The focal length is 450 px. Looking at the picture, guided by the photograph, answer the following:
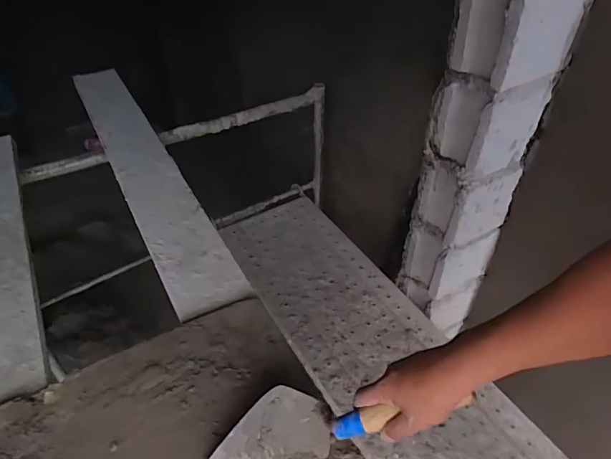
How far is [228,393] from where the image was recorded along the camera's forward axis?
0.71 m

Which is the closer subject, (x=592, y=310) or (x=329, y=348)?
(x=592, y=310)

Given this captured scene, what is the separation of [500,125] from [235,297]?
69.4cm

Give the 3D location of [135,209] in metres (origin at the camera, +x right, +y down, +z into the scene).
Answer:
(-0.420, -0.050, 1.104)

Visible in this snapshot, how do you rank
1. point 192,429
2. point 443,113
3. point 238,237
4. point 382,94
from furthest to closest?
1. point 238,237
2. point 382,94
3. point 443,113
4. point 192,429

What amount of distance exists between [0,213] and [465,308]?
1.39 m

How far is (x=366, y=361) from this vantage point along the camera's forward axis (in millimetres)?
1299

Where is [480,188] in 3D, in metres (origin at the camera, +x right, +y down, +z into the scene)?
(0.440, -0.102, 1.128)

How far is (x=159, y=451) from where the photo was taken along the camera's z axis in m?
0.64

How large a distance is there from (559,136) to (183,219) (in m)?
0.94

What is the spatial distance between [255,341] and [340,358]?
0.59 m

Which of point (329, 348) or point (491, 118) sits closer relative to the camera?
point (491, 118)

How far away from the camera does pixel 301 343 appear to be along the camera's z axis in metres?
1.35

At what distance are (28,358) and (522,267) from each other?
130.8cm

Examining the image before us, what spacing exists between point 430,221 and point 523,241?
296 millimetres

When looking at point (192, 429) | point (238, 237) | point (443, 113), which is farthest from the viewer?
point (238, 237)

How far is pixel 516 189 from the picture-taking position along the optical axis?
1.19m

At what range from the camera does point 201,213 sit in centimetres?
110.8

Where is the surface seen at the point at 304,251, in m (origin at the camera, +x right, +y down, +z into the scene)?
(-0.005, 0.080, 1.629)

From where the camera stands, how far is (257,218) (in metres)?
1.78

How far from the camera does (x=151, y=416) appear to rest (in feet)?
2.23

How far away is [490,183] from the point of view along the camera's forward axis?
112.5cm

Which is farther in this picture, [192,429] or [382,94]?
[382,94]
